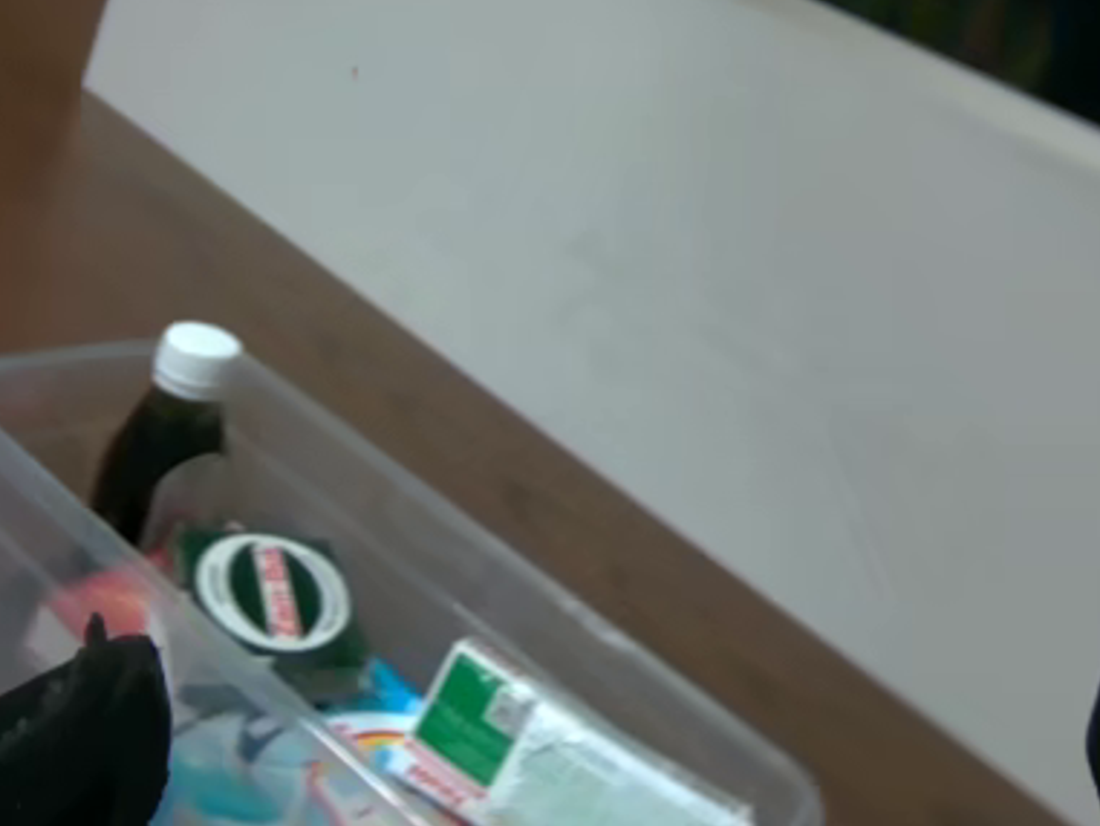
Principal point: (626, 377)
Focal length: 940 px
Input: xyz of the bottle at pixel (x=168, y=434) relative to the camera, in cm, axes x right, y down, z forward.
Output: -17.9, 2.3, 36.6
